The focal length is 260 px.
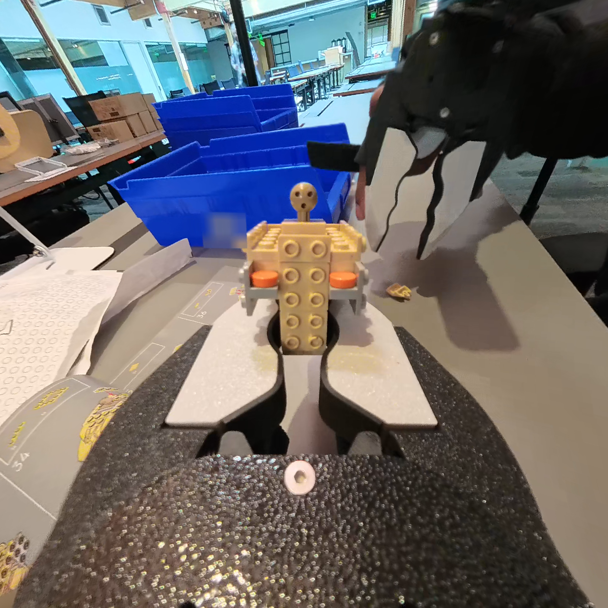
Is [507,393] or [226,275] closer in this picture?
[507,393]

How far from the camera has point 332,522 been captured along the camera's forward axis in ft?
0.142

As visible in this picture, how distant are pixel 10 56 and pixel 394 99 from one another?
833.3 cm

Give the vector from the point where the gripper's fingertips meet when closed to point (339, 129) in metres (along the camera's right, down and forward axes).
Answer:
(0.057, -0.262, 0.257)

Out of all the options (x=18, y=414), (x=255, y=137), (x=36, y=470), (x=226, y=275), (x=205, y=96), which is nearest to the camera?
(x=36, y=470)

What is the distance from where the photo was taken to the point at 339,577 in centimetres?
3.8

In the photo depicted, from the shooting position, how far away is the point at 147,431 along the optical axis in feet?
0.198

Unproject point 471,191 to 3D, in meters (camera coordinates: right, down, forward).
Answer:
(0.129, -0.086, 0.196)

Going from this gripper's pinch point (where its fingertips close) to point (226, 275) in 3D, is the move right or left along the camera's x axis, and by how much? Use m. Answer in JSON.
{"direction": "left", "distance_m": 0.094}

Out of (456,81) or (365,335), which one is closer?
(365,335)

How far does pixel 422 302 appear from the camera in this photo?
0.239m

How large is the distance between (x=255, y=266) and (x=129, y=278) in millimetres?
281

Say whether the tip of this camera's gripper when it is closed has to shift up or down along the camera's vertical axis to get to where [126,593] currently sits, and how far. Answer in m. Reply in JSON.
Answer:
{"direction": "down", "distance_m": 0.052}

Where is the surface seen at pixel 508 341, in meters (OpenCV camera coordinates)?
(0.158, 0.029, 0.197)

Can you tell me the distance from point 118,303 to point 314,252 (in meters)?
0.303

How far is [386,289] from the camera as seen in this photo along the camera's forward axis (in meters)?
0.252

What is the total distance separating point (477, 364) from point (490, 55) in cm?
20.4

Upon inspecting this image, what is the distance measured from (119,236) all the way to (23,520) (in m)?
0.445

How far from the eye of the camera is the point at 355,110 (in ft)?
4.848

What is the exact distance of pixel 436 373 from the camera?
0.248 ft

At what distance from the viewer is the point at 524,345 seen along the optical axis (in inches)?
7.57

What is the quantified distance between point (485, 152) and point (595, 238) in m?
0.399

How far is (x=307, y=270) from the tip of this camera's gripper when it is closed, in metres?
0.065

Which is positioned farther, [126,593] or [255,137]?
[255,137]

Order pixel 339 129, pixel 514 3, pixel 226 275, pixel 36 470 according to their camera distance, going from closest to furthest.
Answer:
pixel 514 3, pixel 36 470, pixel 226 275, pixel 339 129

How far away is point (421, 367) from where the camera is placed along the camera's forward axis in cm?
7.8

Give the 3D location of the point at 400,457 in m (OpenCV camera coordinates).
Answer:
(0.022, 0.035, 0.058)
